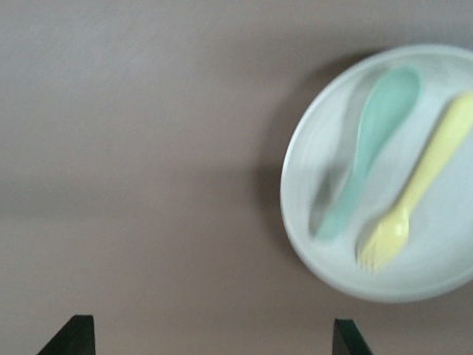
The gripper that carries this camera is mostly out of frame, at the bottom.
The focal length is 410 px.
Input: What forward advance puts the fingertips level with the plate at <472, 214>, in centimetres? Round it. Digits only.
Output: 18
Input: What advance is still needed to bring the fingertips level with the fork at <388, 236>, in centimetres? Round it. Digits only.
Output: 17
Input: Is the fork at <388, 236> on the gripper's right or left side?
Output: right
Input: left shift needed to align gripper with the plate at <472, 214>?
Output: No.
